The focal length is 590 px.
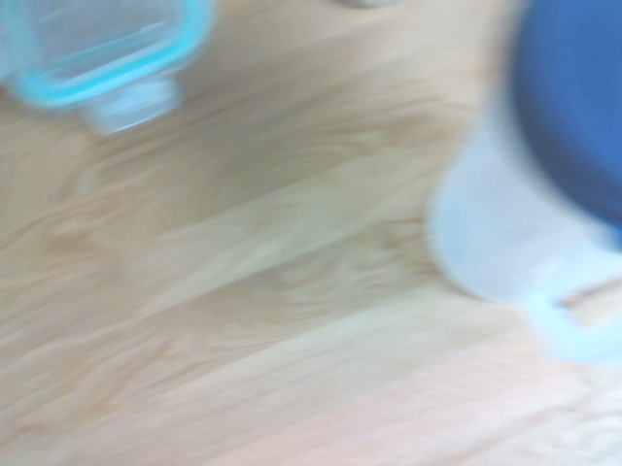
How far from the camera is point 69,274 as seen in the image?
40.8 centimetres

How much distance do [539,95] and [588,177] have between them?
0.034 metres

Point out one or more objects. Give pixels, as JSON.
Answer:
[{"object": "teal-rimmed container", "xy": [97, 49]}]

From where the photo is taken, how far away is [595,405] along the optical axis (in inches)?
14.99

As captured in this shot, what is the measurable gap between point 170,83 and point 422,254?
21.8 cm

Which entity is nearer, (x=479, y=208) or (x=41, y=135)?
(x=479, y=208)

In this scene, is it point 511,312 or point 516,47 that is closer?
point 516,47

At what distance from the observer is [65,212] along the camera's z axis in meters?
0.421

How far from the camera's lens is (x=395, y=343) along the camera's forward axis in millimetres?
393

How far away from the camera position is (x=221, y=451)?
0.376 m

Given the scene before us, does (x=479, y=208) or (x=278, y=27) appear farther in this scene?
(x=278, y=27)

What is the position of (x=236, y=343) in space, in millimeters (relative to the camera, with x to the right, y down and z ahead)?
(-50, 77, 394)

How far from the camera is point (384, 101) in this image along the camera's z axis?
442 mm

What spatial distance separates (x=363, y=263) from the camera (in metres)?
0.408

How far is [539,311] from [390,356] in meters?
0.105

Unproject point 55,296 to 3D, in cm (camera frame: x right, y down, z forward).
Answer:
(-17.4, 4.7, 40.4)

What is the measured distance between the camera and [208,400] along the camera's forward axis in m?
0.384

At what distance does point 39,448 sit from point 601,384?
0.362m
